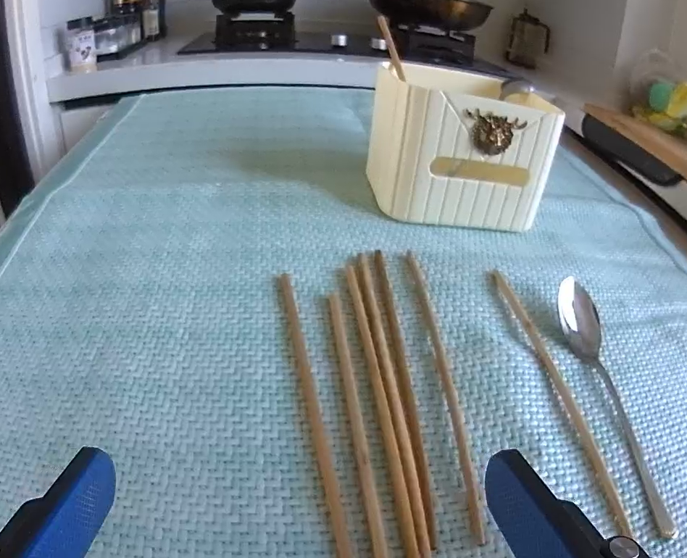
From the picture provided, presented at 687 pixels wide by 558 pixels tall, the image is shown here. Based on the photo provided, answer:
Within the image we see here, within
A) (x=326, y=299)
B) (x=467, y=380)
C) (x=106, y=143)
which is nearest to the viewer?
(x=467, y=380)

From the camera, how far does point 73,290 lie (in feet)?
0.942

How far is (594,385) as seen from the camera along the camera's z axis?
10.53 inches

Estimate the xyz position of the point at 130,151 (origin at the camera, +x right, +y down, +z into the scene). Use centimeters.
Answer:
(-26.2, -16.7, 50.4)

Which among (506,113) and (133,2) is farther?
(133,2)

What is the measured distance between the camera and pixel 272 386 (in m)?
0.241

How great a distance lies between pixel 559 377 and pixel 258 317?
0.200 m

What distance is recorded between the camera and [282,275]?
0.318m

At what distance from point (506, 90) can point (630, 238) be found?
0.231 metres

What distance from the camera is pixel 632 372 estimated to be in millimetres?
281

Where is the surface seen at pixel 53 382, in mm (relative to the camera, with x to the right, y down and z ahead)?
(-171, 58, 220)

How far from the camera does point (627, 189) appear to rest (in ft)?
2.019

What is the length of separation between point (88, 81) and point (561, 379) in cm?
87.4

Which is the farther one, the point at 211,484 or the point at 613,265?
the point at 613,265

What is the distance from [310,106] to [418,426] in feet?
1.918

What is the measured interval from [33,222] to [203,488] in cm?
32.6

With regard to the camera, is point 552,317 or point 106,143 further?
point 106,143

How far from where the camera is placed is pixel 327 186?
449 millimetres

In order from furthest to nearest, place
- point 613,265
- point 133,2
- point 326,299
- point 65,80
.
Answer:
point 133,2
point 65,80
point 613,265
point 326,299

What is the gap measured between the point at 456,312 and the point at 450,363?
5.0 centimetres

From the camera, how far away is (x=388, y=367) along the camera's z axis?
10.01 inches

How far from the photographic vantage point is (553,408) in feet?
0.808

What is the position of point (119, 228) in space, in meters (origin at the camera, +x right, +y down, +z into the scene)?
(-0.194, -0.048, 0.358)
